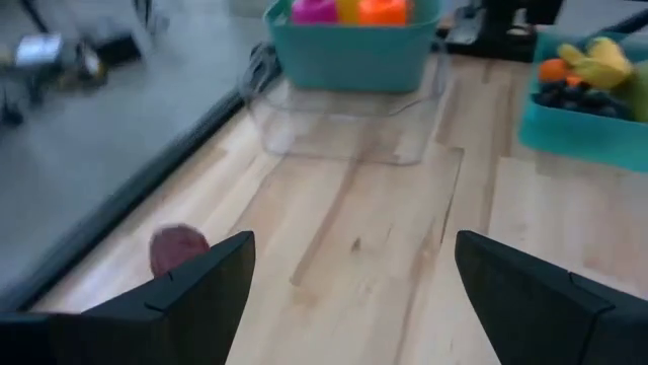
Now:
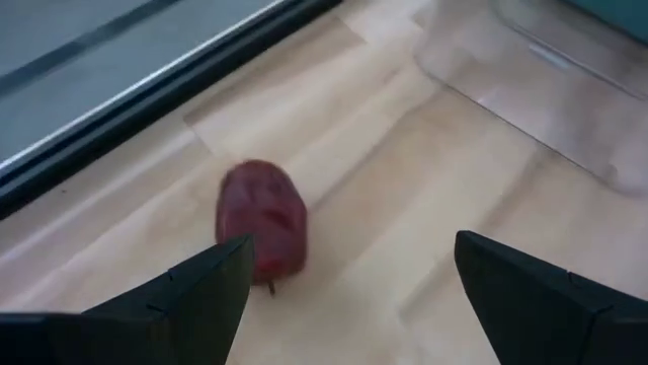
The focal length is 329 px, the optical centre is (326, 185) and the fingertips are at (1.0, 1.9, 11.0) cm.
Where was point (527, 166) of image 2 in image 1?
[347, 173]
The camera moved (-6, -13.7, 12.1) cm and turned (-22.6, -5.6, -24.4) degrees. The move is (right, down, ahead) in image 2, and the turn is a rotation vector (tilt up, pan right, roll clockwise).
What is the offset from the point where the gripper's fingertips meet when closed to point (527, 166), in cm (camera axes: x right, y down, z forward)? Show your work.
Same point in image 1: (347, 173)
Lens distortion: small
Corrected for the turn = (347, 173) rotated by (22.6, 5.6, 24.4) degrees = (415, 56)
Parallax in x = 415 - 527 = -112 px
Pixels from centre = 415 - 326 = 89 px
Depth = (focal length * move right - pixels from centre * move ahead) / parallax = (329 * (-6) - 89 * 12.1) / (-112) = (-1974 - 1076.9) / (-112) = -3050.9 / (-112) = 27.2 cm
Right of the camera = (x - centre x) * depth / focal length = (527 - 326) * 27.2 / 329 = 16.6 cm
Down from the camera = (y - centre y) * depth / focal length = (166 - 185) * 27.2 / 329 = -1.6 cm
Offset = (right, down, depth) - fingertips = (16.6, -1.6, 27.2) - (1.0, 1.9, 11.0) = (15.6, -3.5, 16.2) cm
Would closing now pinch that exact spot? no
